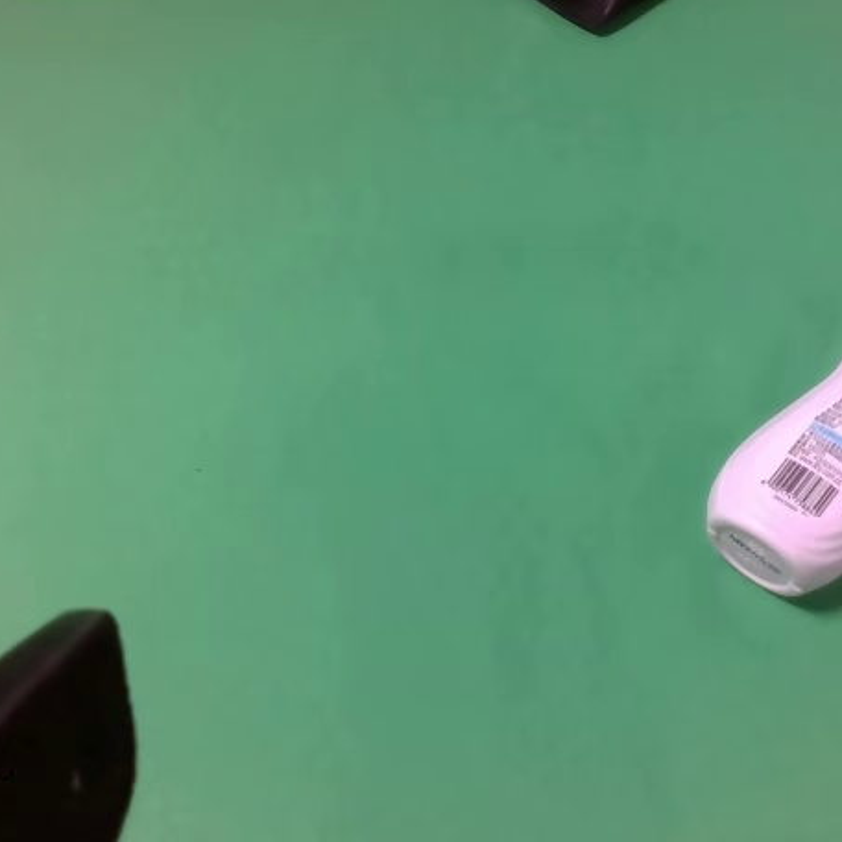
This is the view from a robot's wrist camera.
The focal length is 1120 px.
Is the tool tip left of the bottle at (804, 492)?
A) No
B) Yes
B)
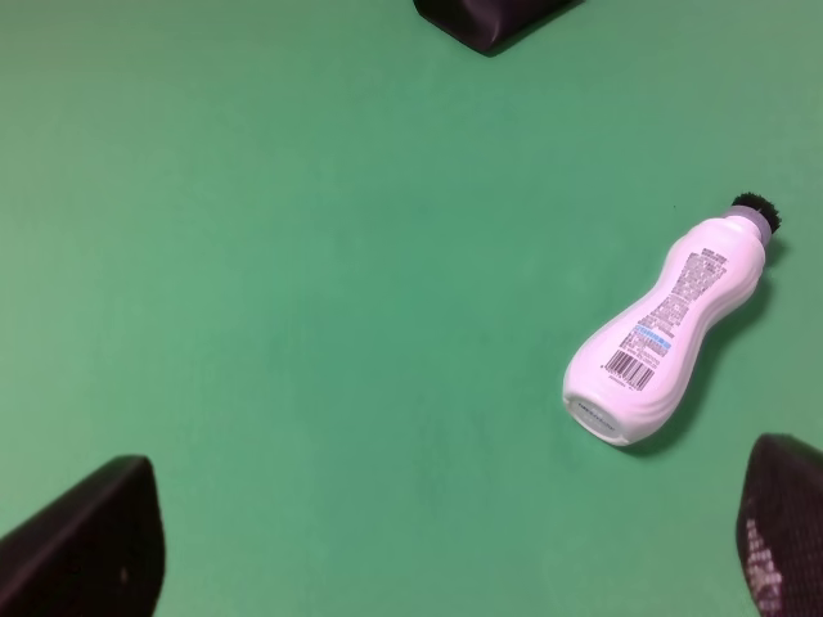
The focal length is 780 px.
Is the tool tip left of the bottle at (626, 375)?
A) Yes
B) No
A)
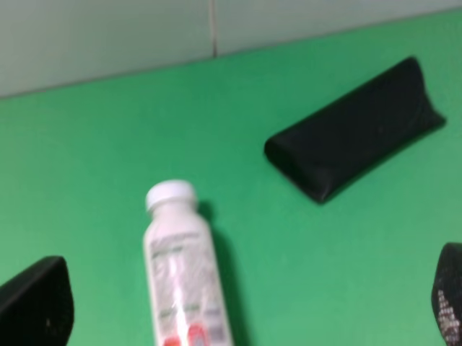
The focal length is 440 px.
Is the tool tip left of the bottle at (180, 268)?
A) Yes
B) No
B)
